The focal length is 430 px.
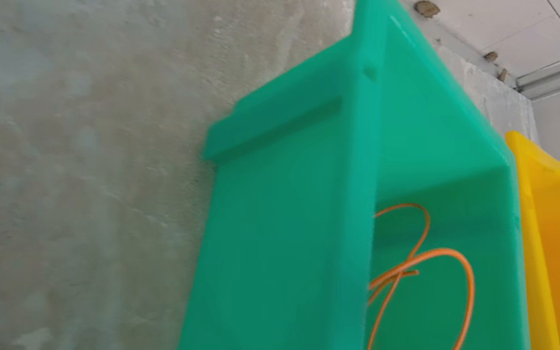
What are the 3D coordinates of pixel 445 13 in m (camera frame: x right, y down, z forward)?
(0.153, -0.139, 0.390)

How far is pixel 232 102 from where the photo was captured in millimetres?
186

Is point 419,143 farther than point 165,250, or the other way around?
point 419,143

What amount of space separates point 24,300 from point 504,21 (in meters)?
0.441

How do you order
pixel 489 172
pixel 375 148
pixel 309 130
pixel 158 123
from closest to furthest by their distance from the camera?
1. pixel 375 148
2. pixel 309 130
3. pixel 158 123
4. pixel 489 172

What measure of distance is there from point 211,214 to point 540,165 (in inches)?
7.70

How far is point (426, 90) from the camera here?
15.0cm

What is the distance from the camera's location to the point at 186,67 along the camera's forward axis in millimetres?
174

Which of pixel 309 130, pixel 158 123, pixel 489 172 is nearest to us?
pixel 309 130

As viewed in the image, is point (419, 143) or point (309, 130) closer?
point (309, 130)

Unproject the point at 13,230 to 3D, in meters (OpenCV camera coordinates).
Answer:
(-0.069, 0.014, 0.123)

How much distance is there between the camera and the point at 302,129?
139mm

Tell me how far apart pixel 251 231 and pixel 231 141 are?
3.6 cm

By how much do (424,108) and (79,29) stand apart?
0.120 meters

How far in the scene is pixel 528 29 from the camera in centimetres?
42.5

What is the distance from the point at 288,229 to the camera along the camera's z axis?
0.419ft

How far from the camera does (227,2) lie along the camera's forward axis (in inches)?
7.74

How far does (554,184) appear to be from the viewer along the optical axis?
273 mm

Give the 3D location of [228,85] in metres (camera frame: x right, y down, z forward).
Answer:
(-0.021, -0.035, 0.186)

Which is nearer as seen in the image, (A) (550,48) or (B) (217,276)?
(B) (217,276)

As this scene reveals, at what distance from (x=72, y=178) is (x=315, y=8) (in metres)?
0.159

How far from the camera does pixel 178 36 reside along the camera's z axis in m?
0.174

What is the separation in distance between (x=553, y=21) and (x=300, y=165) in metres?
0.415
